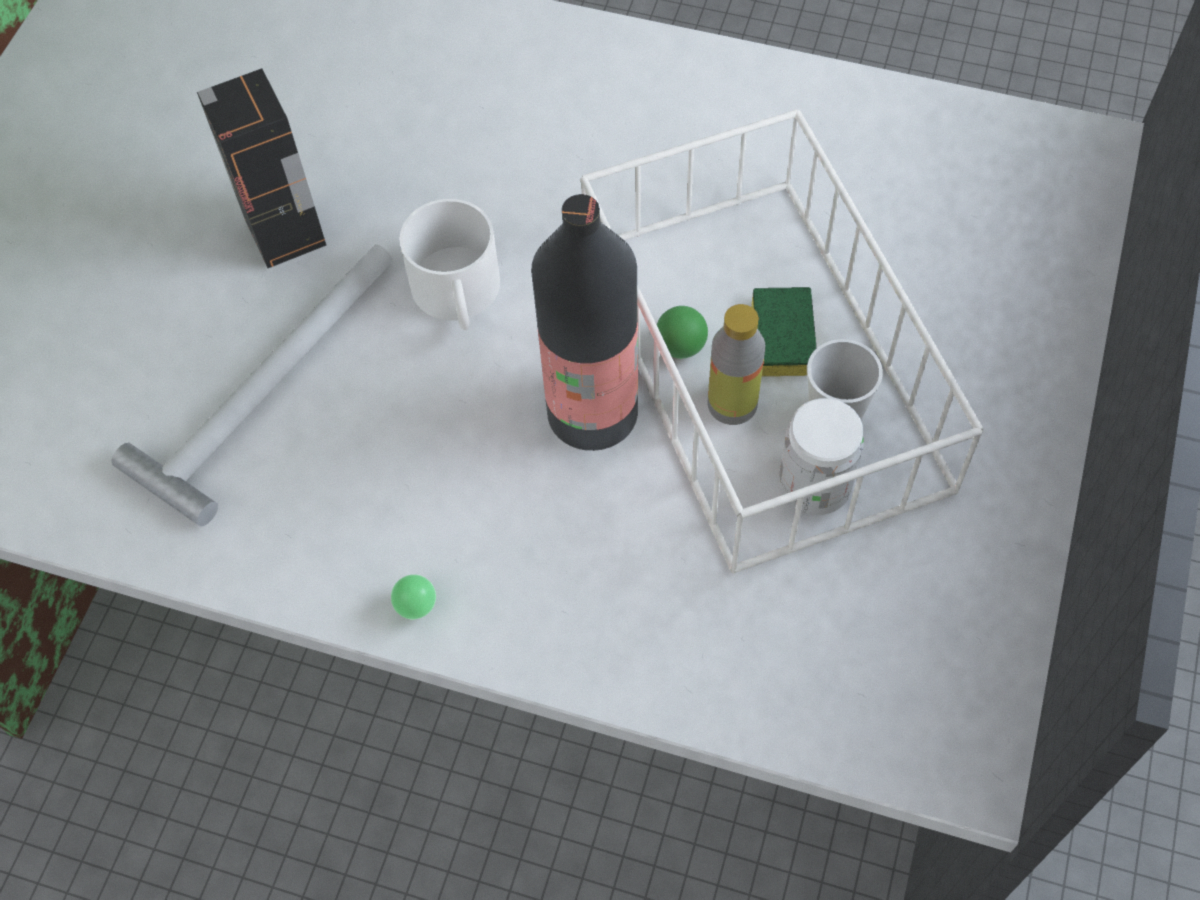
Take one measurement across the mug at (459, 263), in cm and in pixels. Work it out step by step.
Real size ~ 8.8 cm
Opposite edges: (406, 271), (496, 258)
Size in pixels = sqrt((496 - 406)**2 + (271 - 258)**2) = 91 px
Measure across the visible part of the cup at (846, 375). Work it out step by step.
Real size ~ 6.9 cm
Opposite edges: (808, 361), (877, 387)
Size in pixels = sqrt((877 - 808)**2 + (387 - 361)**2) = 74 px
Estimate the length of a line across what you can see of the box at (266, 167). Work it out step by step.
Real size ~ 6.8 cm
Opposite edges: (230, 181), (298, 155)
Size in pixels = sqrt((298 - 230)**2 + (181 - 155)**2) = 73 px
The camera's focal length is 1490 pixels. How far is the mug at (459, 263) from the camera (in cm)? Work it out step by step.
Distance = focal length * real size / size in pixels = 1490 * 8.8 / 91 = 144.1 cm
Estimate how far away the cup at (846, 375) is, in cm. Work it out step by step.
Distance = focal length * real size / size in pixels = 1490 * 6.9 / 74 = 138.9 cm
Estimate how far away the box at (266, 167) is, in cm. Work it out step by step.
Distance = focal length * real size / size in pixels = 1490 * 6.8 / 73 = 138.8 cm
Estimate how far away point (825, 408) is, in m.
1.310
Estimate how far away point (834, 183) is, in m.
1.418
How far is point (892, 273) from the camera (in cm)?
136.4
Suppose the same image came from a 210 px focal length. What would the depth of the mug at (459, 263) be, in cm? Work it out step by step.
Distance = focal length * real size / size in pixels = 210 * 8.8 / 91 = 20.3 cm
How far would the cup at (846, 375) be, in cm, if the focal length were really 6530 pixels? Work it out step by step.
Distance = focal length * real size / size in pixels = 6530 * 6.9 / 74 = 608.9 cm
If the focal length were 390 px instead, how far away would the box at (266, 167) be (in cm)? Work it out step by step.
Distance = focal length * real size / size in pixels = 390 * 6.8 / 73 = 36.3 cm
